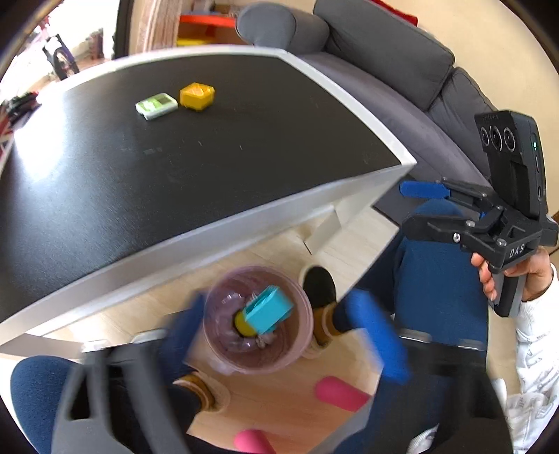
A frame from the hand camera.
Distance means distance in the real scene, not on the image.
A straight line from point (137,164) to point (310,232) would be 645 millimeters long.
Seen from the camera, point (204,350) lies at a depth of 480 millimeters.
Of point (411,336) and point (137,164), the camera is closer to point (411,336).
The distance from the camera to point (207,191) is 172 millimeters.
